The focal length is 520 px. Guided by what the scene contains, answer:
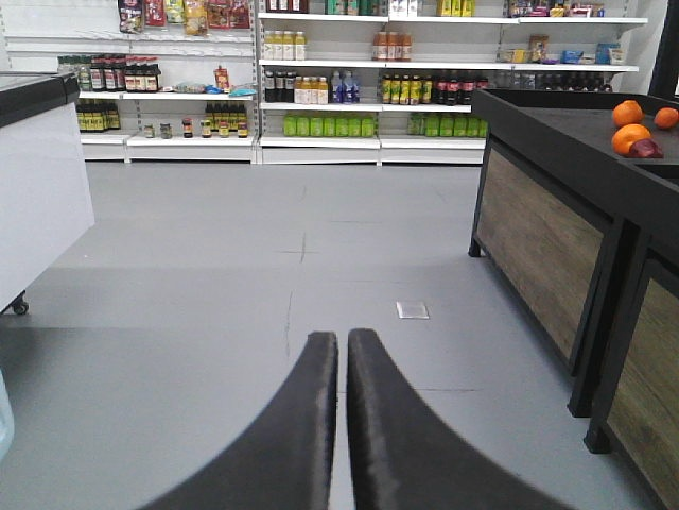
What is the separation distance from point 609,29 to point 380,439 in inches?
185.85

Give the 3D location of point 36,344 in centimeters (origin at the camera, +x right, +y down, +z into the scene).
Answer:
(-100.4, 35.3, 177.8)

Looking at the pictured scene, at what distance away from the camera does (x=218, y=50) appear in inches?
155.10

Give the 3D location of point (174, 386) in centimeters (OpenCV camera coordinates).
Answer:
(-48.7, 44.2, 158.9)

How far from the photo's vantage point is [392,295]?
211.8 cm

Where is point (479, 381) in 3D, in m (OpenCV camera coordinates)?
(0.437, 0.439, 1.622)

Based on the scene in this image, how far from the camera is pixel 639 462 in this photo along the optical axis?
1.154 m

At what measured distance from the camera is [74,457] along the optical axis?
1336mm

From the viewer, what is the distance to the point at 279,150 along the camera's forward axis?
388.6 centimetres

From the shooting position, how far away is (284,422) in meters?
0.080

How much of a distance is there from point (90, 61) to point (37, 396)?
10.000 feet

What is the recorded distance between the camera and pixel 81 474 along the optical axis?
128.8 centimetres

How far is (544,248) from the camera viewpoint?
5.510ft

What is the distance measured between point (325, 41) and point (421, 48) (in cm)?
73.5

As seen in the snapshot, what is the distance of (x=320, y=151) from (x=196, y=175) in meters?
0.915

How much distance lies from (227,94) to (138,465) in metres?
2.970

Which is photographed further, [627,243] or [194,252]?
[194,252]

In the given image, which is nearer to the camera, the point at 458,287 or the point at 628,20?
the point at 458,287

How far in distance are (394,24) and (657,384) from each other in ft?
11.201

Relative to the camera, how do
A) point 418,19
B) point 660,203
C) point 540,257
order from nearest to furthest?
point 660,203 < point 540,257 < point 418,19

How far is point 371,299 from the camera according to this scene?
6.883ft

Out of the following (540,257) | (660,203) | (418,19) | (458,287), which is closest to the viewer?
(660,203)

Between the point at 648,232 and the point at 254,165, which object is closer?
the point at 648,232
